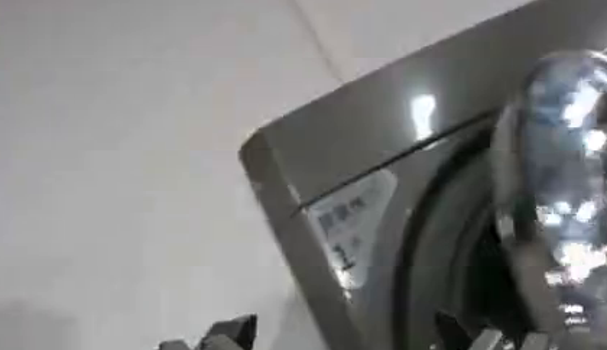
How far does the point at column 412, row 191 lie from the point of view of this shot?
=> 619 mm.
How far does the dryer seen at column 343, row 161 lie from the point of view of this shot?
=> 651 mm.
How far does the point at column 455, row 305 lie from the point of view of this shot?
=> 565 mm.
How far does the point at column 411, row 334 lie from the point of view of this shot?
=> 556 mm.
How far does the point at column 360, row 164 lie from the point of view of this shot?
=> 646 mm.
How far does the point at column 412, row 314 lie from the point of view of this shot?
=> 563 mm.
